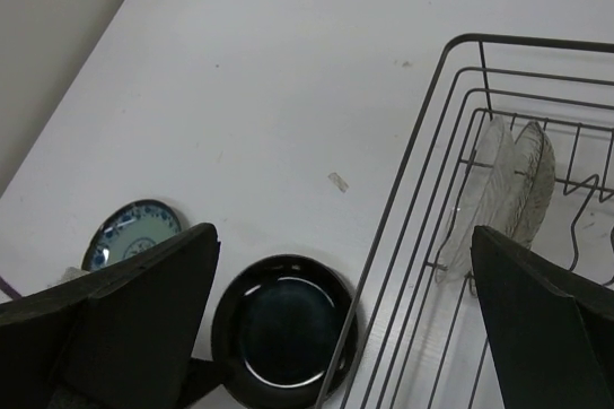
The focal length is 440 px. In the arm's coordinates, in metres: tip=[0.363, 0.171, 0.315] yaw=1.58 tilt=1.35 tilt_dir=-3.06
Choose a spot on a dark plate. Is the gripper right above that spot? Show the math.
Dark plate: pixel (280, 313)
Spot straight below the gripper: (460, 339)
Gap right in the image ≈ -0.178 m
Gap up in the image ≈ 0.031 m
Image right, in the arm's axes = (cos(yaw), sin(yaw)) = (cos(1.58), sin(1.58)) = (-0.009, 1.000)
Image up, in the arm's axes = (-sin(yaw), cos(yaw)) = (-1.000, -0.009)
Move = gap right × image right + gap up × image up = -0.178 × (-0.009, 1.000) + 0.031 × (-1.000, -0.009) = (-0.029, -0.178) m
New position = tip + move = (0.363, 0.171) + (-0.029, -0.178) = (0.334, -0.007) m
Distance to move = √((-0.029)² + (-0.178)²) = 0.180 m
Lined up (within 0.02 m)? 0.180 ≥ 0.02, so no
